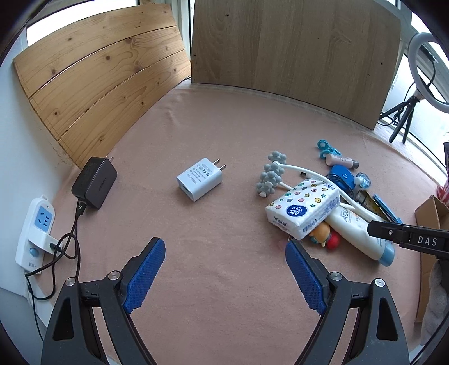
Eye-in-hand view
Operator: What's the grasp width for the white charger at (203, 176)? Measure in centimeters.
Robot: 4.9
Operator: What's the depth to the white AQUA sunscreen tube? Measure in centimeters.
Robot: 16.2
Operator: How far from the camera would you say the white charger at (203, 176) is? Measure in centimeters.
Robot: 20.2
